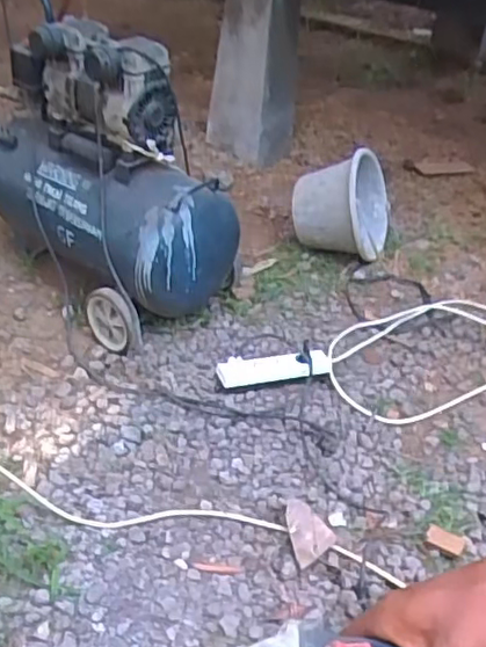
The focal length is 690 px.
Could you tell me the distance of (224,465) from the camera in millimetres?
1239

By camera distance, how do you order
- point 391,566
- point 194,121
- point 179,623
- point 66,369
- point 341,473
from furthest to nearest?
point 194,121 > point 66,369 > point 341,473 > point 391,566 > point 179,623

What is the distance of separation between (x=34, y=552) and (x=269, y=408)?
0.531 m

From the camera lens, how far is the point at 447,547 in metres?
1.157

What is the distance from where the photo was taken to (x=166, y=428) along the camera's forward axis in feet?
4.241

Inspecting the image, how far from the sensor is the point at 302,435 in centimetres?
133.4

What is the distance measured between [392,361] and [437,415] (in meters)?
0.176

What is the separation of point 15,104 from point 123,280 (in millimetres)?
485

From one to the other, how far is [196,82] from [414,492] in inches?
76.72

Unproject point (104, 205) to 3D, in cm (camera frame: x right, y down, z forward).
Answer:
(-28.3, -24.0, 141.6)

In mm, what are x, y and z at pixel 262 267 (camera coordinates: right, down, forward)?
(50, -144, 1802)

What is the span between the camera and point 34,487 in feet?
3.804

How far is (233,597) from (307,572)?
12.8 cm

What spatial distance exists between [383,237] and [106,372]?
888 millimetres

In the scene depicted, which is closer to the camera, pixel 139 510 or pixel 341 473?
pixel 139 510

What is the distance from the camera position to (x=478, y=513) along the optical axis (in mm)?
1244

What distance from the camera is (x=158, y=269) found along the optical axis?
54.43 inches

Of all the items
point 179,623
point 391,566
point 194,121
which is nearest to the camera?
point 179,623

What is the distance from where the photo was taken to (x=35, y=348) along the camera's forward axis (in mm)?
1455

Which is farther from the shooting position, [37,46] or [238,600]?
[37,46]

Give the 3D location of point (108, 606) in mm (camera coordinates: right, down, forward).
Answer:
(-199, 420, 992)

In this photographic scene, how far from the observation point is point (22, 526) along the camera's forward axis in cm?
107.9

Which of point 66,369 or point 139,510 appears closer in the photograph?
point 139,510
